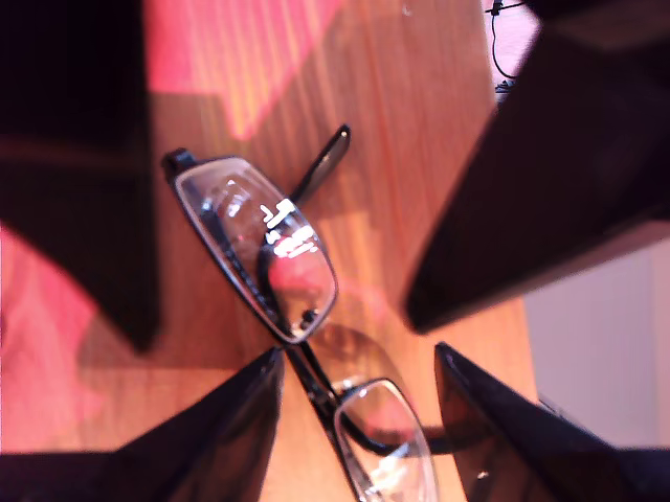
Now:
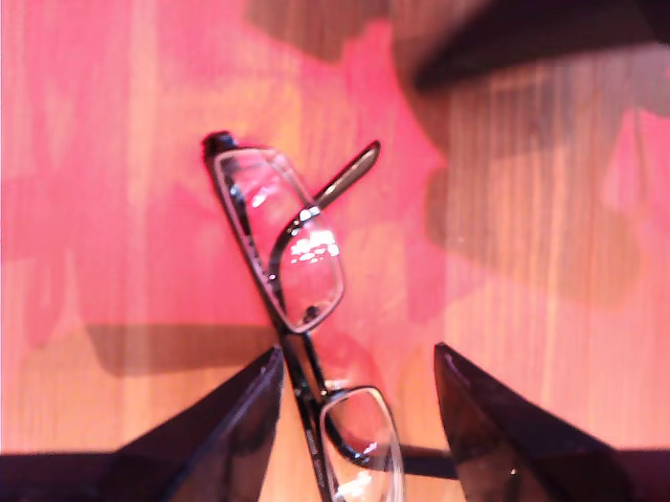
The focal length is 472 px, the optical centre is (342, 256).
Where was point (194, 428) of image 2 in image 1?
on the gripper
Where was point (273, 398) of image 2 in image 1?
on the gripper
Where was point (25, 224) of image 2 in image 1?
out of view
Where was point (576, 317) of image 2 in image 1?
[422, 411]
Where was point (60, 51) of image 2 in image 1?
out of view
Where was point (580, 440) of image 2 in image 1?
on the gripper
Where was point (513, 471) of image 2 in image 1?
on the gripper
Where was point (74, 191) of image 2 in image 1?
out of view
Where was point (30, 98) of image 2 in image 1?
out of view
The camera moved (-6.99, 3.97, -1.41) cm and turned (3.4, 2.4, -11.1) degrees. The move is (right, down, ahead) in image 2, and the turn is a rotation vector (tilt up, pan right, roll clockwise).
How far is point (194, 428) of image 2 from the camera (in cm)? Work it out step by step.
Match in image 1: it moves with the camera, so can't triangulate
Depth by eye ≈ 8.8 cm
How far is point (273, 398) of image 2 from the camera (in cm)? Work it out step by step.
Match in image 1: it moves with the camera, so can't triangulate
Depth by eye ≈ 11.9 cm
